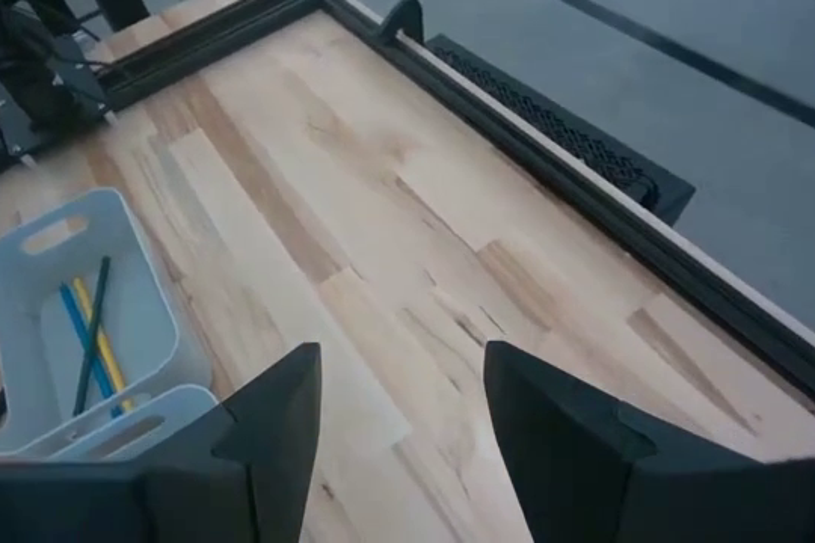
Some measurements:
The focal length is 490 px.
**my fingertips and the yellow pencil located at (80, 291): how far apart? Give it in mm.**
432 millimetres

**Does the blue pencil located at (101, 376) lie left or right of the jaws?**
left

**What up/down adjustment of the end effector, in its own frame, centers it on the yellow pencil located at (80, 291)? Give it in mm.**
down by 118 millimetres

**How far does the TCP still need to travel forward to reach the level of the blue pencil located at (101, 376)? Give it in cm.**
25.0 centimetres

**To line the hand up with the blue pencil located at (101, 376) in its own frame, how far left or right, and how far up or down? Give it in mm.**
left by 222 millimetres, then down by 165 millimetres

